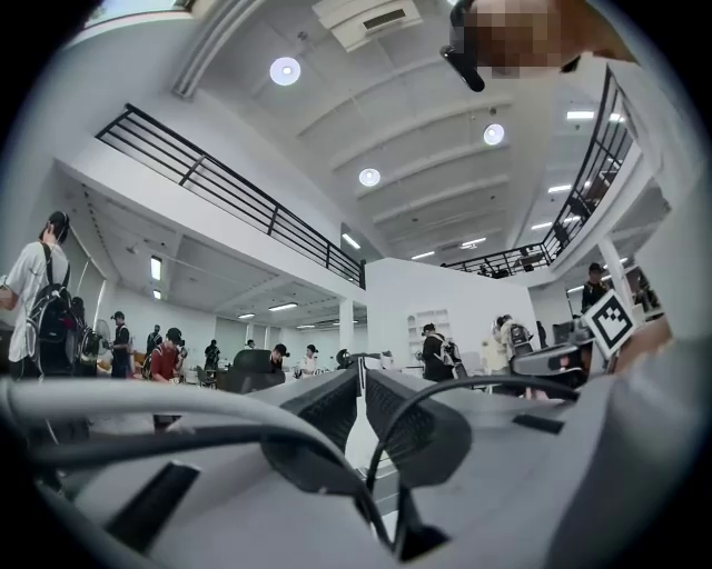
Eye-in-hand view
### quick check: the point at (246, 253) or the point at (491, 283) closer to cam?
the point at (246, 253)

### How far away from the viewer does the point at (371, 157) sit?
4.36 m

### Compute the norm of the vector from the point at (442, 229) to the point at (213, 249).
8.02 m

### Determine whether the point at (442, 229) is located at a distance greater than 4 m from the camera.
yes

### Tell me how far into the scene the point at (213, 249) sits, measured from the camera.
2.26 m

